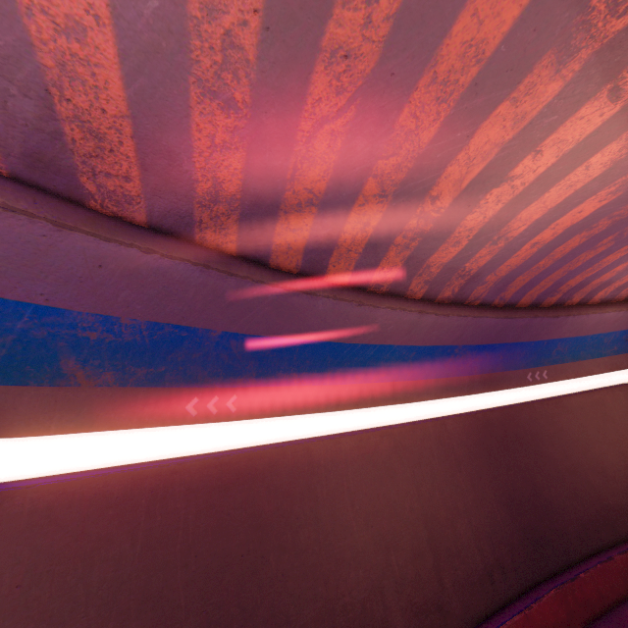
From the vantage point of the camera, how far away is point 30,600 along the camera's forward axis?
16.7 ft

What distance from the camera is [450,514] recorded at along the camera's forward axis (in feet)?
37.9

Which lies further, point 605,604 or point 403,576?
point 605,604

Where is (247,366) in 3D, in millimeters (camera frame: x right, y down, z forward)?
(-1814, 1438, 8602)

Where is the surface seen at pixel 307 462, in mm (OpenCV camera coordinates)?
(-193, 4494, 9492)

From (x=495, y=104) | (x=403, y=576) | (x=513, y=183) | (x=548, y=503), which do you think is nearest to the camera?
(x=495, y=104)

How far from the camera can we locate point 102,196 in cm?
510

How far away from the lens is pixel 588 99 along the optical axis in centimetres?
549

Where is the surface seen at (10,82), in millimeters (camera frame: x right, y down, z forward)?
(-3623, -2757, 3746)

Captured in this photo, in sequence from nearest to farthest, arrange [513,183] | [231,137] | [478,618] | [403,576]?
[231,137] < [513,183] < [403,576] < [478,618]

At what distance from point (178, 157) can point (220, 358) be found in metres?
4.75

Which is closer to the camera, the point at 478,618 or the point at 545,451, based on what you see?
the point at 478,618

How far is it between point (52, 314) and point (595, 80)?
1001 cm

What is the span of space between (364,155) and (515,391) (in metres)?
15.8

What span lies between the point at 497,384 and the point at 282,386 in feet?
37.6

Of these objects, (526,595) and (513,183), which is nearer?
(513,183)

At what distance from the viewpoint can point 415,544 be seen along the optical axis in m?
10.3

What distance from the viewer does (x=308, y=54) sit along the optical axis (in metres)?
4.21

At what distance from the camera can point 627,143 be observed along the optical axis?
6629mm

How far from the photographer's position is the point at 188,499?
7.19m

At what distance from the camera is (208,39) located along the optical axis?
3.86m

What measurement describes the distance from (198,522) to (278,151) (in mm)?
7970

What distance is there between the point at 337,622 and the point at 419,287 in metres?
9.64
